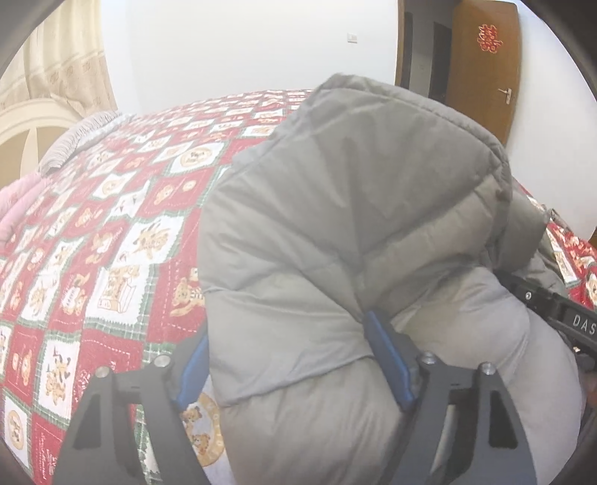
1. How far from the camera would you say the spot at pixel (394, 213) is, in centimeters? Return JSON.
{"answer_cm": 8.9}
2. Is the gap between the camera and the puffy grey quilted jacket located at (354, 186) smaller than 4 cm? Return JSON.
{"answer": false}
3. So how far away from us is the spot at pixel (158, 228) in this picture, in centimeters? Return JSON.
{"answer_cm": 21.4}
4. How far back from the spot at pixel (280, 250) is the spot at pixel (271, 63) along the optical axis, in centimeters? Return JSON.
{"answer_cm": 133.1}
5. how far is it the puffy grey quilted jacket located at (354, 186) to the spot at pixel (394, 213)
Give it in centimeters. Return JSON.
{"answer_cm": 2.0}
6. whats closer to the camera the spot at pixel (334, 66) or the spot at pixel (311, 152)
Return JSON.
{"answer": "spot at pixel (311, 152)"}
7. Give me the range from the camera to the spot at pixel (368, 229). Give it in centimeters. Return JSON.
{"answer_cm": 9.5}
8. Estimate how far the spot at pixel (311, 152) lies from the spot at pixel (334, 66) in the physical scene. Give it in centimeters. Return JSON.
{"answer_cm": 212.1}
